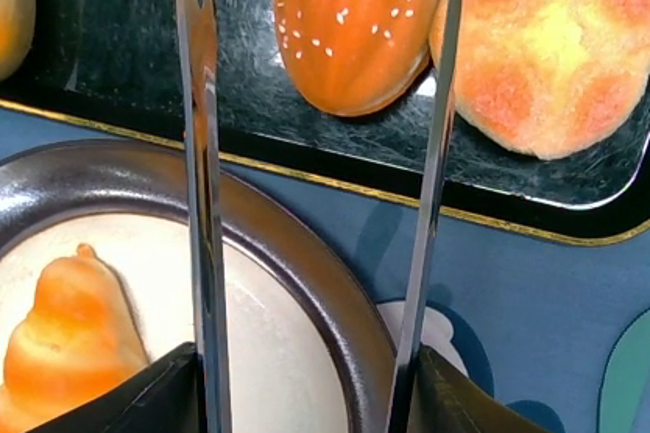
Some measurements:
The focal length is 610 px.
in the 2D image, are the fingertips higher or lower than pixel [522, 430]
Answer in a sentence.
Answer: The fingertips are higher in the 2D image.
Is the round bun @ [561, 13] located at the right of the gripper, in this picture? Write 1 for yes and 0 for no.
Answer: 1
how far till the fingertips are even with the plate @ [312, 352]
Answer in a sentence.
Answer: It's 4.5 cm.
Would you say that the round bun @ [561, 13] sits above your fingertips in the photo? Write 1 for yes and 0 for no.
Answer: 1.
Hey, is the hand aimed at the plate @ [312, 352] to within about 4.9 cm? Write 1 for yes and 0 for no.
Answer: 0
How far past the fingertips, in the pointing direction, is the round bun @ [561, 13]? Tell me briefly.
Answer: Approx. 8.2 cm.
